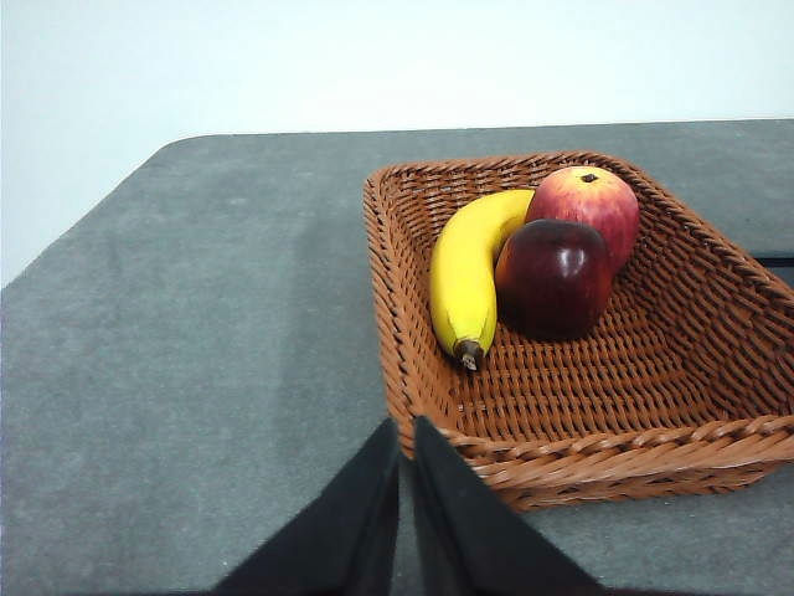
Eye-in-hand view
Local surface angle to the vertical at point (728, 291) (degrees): 22 deg
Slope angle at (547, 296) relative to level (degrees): 80 deg
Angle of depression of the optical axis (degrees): 33 deg
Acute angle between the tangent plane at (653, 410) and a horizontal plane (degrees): 2 deg
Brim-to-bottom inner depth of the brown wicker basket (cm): 5.5 cm
